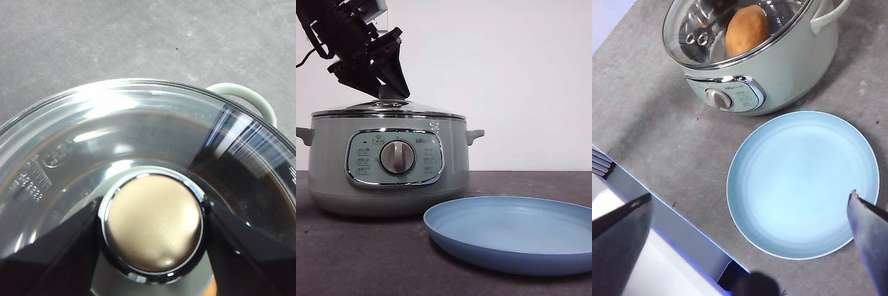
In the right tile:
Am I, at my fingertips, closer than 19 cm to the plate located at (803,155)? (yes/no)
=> no
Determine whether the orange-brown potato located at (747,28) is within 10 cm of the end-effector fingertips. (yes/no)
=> no
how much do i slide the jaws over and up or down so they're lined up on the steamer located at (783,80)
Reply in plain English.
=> Aligning the claw with the steamer located at (783,80) in the gripper's frame takes 4.4 cm right and 2.1 cm up.
